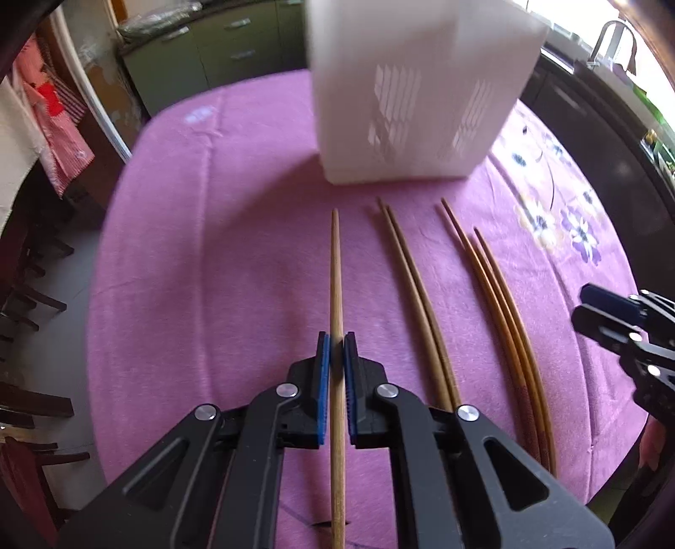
Looking through the camera, the white holder at pixel (417, 93) is about 0.113 m away.
The image puts pixel (419, 74) at a depth of 0.101 m.
The offset in depth of pixel (297, 156) relative to pixel (491, 231) is 0.027 m.
Between pixel (495, 376) and pixel (228, 113), the greater distance from the camera belongs to pixel (228, 113).
The image puts pixel (439, 439) at a depth of 0.065 m.
The distance between the lens and pixel (357, 289) is 0.156 m.
